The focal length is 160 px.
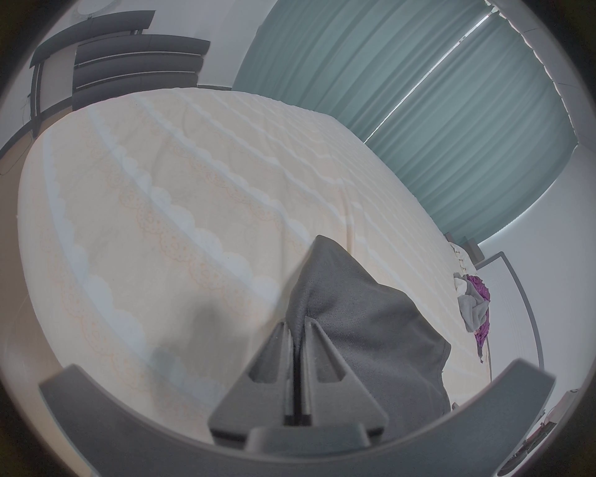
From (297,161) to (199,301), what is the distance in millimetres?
238

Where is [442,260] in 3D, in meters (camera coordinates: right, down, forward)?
(0.647, 0.093, 0.563)

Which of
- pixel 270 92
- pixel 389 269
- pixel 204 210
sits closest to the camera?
pixel 204 210

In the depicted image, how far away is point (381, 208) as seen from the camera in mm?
360

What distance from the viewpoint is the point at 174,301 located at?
3.03 inches

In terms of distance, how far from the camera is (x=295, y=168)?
9.12 inches

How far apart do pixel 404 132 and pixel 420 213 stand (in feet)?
2.792

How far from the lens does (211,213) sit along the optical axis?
0.120 metres

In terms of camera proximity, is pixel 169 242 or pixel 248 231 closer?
pixel 169 242

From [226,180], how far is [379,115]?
156.8cm

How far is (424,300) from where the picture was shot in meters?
0.257

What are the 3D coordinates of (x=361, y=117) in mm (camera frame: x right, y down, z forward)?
(557, -1067, 1151)

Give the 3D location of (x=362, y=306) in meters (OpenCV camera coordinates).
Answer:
(0.061, 0.064, 0.139)

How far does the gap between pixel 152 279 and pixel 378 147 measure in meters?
1.655

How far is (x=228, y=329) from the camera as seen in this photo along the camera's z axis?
0.085 metres

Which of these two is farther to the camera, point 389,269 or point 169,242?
point 389,269

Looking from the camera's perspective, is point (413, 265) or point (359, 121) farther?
point (359, 121)

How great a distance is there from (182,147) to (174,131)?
4.0 cm

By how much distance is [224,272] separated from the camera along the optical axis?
10.3cm

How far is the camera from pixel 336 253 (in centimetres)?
16.0

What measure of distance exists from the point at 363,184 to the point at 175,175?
1.287 feet

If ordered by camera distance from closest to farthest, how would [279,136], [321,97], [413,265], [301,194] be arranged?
[301,194] → [279,136] → [413,265] → [321,97]

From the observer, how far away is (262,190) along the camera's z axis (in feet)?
0.543
